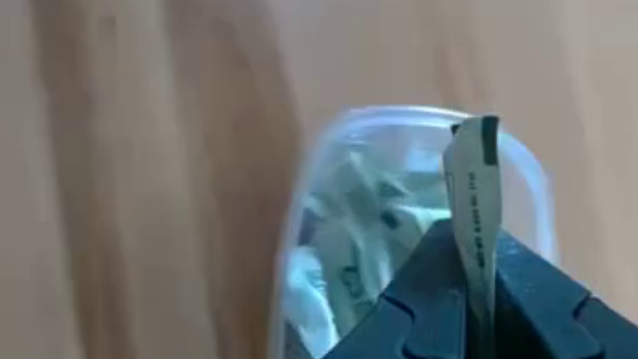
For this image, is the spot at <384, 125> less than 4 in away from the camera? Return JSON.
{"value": false}
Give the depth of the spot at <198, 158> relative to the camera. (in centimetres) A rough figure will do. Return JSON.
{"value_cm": 23}
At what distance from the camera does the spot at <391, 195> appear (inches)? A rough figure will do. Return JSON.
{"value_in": 8}
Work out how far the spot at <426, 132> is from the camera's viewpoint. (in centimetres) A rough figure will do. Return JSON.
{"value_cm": 21}
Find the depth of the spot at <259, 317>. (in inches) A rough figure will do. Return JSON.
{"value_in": 9}
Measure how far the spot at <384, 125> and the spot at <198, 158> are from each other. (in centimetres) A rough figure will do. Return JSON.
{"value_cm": 7}
